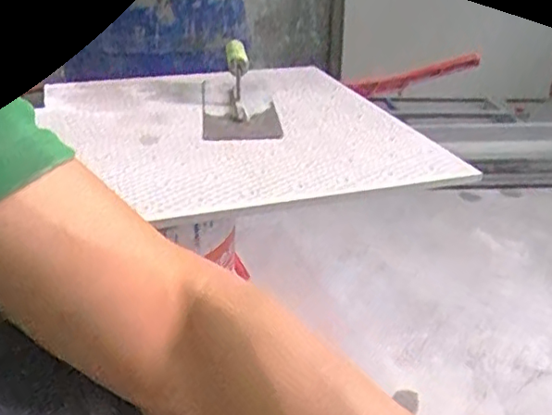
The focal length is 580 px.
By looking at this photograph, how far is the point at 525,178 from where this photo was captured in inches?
44.21

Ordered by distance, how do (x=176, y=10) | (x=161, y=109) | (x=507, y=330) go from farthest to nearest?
(x=176, y=10), (x=507, y=330), (x=161, y=109)

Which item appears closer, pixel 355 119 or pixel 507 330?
pixel 355 119

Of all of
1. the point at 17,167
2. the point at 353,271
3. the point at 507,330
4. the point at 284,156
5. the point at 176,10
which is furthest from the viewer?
the point at 176,10

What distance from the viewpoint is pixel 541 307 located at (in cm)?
99.4

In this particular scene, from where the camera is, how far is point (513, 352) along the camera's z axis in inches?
35.36

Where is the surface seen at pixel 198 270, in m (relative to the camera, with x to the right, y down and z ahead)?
(-0.034, 0.028, 0.256)

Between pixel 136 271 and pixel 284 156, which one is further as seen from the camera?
pixel 284 156

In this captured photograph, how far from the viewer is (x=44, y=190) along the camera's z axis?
0.23 m

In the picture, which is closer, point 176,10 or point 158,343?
point 158,343

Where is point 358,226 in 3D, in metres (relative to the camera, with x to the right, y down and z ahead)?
(0.172, 0.039, 1.204)

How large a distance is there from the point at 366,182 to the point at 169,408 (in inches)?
17.18

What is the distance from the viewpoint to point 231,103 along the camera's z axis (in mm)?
862

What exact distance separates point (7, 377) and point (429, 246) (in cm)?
101.6

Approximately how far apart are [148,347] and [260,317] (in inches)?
1.89

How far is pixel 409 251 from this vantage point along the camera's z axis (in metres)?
1.13

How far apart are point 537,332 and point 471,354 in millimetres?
118

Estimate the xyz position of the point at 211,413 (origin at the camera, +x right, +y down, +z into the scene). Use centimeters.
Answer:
(-2.6, 8.3, 23.3)

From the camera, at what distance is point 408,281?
3.596 ft

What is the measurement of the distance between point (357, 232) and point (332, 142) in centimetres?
48.5

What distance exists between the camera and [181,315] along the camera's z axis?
9.64 inches

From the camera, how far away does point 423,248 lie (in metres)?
1.15

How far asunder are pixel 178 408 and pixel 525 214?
3.628ft
